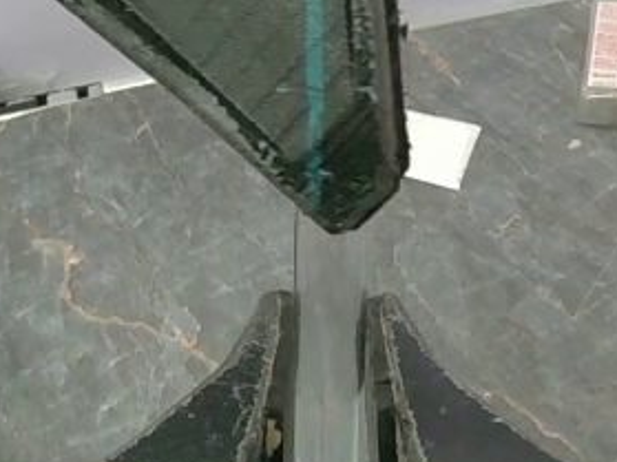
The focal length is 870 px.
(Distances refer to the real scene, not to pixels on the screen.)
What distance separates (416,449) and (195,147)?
489mm

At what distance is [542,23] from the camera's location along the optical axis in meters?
0.62

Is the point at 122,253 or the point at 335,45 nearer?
the point at 335,45

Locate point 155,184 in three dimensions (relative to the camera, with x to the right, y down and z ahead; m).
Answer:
(-0.094, -0.029, 0.541)

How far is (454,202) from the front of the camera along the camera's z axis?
0.51m

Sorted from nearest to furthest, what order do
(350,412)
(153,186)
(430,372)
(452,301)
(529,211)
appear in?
(430,372)
(350,412)
(452,301)
(529,211)
(153,186)

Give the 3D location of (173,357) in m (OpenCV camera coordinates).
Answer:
(-0.069, 0.065, 0.450)

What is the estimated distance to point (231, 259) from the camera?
49.2 centimetres

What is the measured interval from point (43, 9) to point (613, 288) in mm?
448

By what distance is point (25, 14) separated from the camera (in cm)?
64.3

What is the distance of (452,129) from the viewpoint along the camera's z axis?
549 mm

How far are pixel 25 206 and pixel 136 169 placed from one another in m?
0.07

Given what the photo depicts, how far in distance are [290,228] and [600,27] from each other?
25.3 cm

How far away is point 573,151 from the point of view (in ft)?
1.74

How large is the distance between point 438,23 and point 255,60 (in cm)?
60.2

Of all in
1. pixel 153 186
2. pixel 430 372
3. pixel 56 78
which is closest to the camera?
pixel 430 372

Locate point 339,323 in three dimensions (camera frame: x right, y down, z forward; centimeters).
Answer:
(0.5, 1.5, 14.2)

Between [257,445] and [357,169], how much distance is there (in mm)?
47

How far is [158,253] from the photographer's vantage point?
1.642ft

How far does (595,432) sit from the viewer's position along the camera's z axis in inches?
15.73

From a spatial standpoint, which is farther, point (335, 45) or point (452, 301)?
point (452, 301)

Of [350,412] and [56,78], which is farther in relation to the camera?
[56,78]

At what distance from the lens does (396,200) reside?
0.51m
